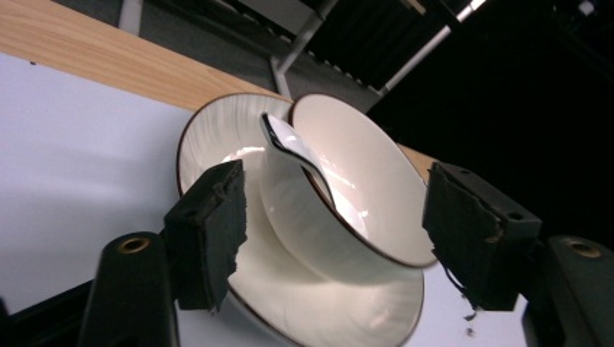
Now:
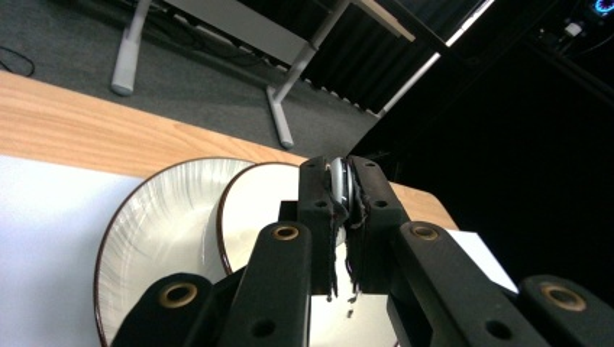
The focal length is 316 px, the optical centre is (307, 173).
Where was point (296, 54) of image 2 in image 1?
[302, 23]
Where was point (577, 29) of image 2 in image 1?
[589, 8]
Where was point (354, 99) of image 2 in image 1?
[356, 74]
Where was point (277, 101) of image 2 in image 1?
[281, 72]
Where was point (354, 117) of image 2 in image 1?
[355, 93]
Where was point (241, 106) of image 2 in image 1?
[244, 75]
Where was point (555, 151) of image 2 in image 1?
[557, 130]
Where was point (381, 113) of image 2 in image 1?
[383, 90]
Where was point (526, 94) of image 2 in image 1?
[533, 73]
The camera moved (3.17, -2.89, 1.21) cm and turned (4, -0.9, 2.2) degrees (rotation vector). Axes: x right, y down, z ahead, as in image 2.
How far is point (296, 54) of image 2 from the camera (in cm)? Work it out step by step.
Match in image 1: (302, 23)
Lens distortion: small
With the camera's turn undone = (302, 23) rotated by (-4, 0.9, -2.2) degrees = (302, 49)
Parallax in x = 302 - 296 = 6 px, too small to triangulate
Depth ≈ 165.3 cm
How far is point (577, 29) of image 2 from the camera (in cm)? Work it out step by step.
Match in image 1: (589, 8)
Lens distortion: small
With the camera's turn undone = (589, 8) rotated by (-4, 0.9, -2.2) degrees = (582, 23)
Parallax in y = 23 - 29 = -6 px, too small to triangulate
Depth ≈ 110.5 cm
